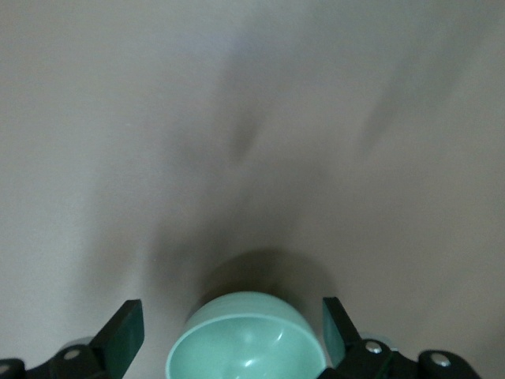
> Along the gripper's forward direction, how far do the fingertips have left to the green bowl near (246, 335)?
~5.0 inches.
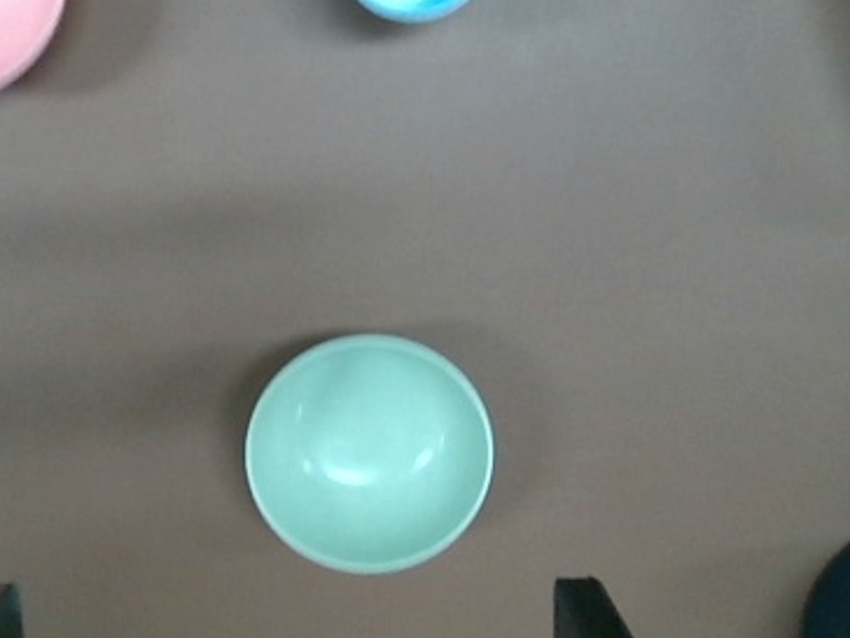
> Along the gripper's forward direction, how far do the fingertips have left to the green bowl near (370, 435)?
~14.6 inches.
